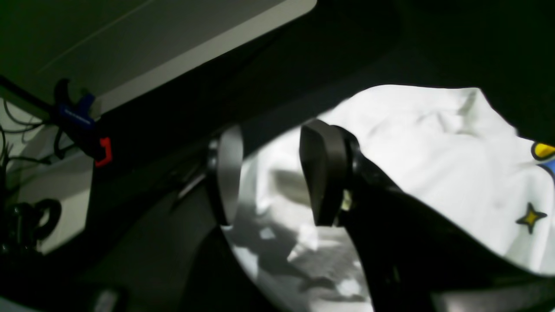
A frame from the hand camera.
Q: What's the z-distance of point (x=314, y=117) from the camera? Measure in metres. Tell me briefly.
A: Close to 0.30 m.
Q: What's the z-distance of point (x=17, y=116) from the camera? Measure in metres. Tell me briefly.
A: Close to 0.62 m.
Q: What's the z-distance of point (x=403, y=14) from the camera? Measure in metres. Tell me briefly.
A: Close to 0.31 m.
